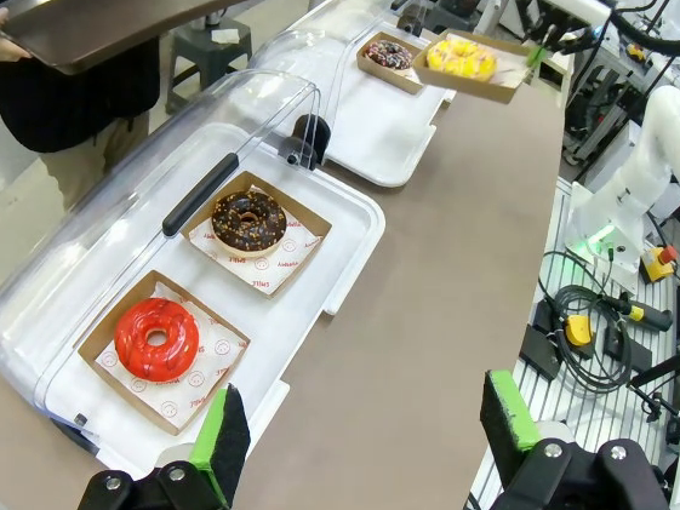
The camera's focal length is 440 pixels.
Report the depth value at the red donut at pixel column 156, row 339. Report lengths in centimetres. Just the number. 43.7
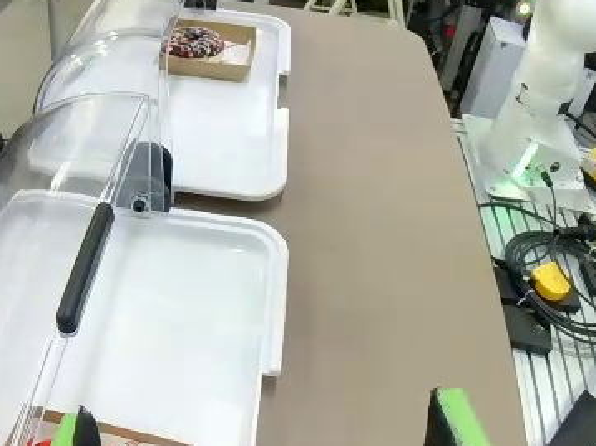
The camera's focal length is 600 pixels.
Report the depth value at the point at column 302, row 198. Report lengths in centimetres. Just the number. 70.1
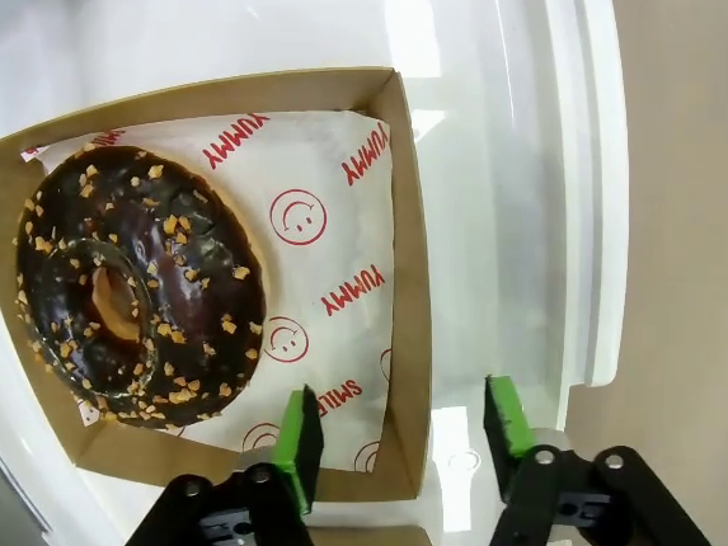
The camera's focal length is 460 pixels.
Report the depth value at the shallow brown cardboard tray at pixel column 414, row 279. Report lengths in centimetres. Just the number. 12.4
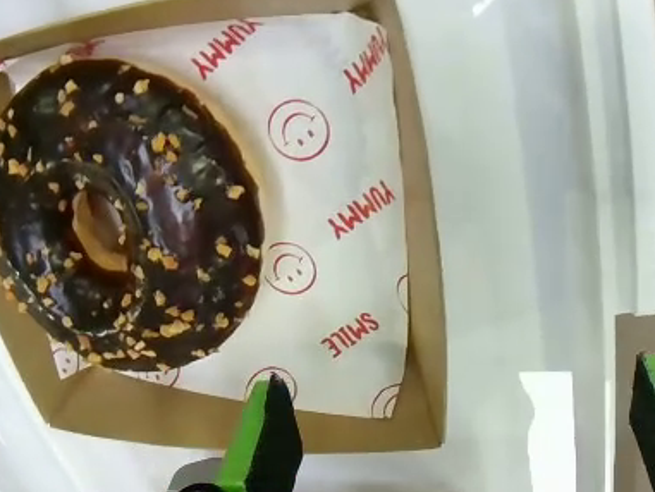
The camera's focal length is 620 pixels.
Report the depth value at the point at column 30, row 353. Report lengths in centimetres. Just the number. 20.3
